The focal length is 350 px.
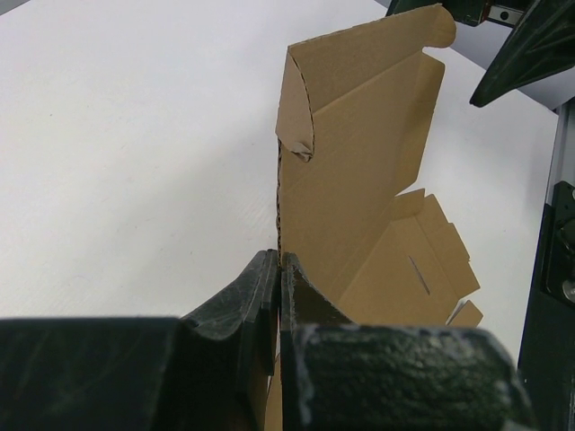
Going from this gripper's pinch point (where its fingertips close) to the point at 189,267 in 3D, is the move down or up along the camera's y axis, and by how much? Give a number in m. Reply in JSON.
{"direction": "down", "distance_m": 0.030}

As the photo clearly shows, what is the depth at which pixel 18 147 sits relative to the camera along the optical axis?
1.115 feet

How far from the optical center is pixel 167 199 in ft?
1.173

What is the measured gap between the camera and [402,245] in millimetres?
380

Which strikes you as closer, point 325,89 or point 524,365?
point 325,89

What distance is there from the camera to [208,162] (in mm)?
387

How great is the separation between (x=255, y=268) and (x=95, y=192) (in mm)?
289

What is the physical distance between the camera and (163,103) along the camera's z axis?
1.323ft

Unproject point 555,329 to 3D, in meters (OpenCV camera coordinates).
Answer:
(0.312, 0.130, 0.410)

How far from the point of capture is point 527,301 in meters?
0.420

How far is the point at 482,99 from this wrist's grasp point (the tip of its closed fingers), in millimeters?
170

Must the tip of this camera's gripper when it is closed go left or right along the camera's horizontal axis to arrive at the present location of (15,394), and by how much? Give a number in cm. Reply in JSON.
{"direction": "left", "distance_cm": 2.0}

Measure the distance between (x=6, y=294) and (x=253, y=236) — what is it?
21.6 cm

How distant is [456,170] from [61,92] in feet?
1.613

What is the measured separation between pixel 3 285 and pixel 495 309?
493mm

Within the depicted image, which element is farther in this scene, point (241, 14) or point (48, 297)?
point (241, 14)

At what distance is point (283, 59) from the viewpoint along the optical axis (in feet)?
1.583

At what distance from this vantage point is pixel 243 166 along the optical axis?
0.396 metres

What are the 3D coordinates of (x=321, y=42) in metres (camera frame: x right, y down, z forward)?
(0.010, -0.061, 0.121)

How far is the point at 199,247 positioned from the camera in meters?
0.345

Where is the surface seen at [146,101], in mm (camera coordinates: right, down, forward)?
(-165, -135, 399)

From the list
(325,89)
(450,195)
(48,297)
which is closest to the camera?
(325,89)

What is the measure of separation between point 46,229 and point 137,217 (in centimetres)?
7.7

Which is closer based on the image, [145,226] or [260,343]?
[260,343]

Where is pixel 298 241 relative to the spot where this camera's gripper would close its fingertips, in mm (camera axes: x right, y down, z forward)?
(8, -5, 19)

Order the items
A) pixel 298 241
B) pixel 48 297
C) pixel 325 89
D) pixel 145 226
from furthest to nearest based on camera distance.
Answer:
1. pixel 145 226
2. pixel 48 297
3. pixel 298 241
4. pixel 325 89

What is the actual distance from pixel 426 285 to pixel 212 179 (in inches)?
10.11
